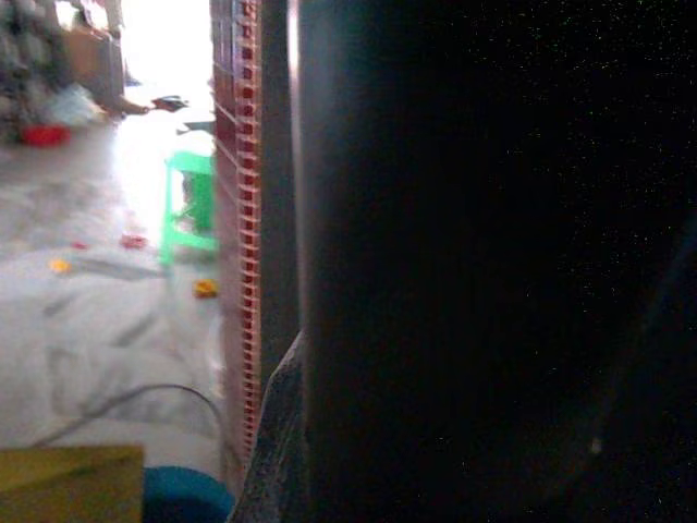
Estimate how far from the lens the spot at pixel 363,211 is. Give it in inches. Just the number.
2.2
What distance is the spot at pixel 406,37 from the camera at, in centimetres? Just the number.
5.0
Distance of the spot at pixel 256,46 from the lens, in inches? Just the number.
16.3
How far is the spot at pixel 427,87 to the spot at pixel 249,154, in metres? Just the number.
0.442
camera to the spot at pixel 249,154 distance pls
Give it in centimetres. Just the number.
46.9
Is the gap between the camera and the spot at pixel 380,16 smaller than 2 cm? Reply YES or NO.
NO
